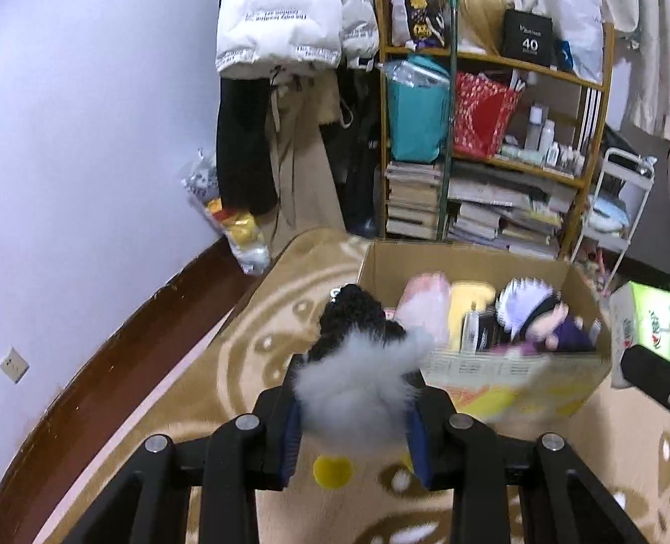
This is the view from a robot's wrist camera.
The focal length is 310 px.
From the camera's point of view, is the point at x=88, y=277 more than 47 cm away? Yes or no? Yes.
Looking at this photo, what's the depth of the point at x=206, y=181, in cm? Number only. 92.7
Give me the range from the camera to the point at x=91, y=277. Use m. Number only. 0.766
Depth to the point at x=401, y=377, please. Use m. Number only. 0.089
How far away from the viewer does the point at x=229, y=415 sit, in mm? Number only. 303
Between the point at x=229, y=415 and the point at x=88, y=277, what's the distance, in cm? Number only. 82.4
